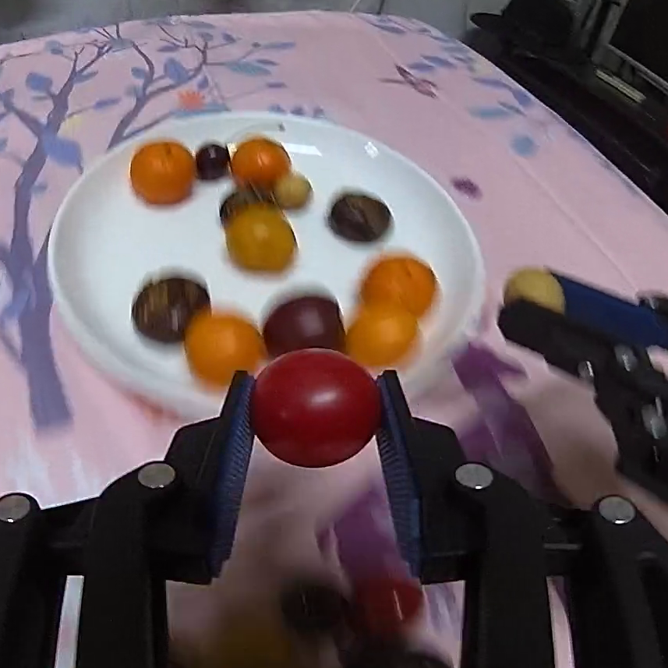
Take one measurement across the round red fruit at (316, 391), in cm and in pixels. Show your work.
True size ≈ 2.9 cm
Opposite edges: (316, 348), (316, 468)
Size in the image = 468 - 348 = 120 px
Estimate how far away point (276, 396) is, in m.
0.105
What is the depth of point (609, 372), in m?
0.118
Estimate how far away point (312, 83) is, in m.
0.480
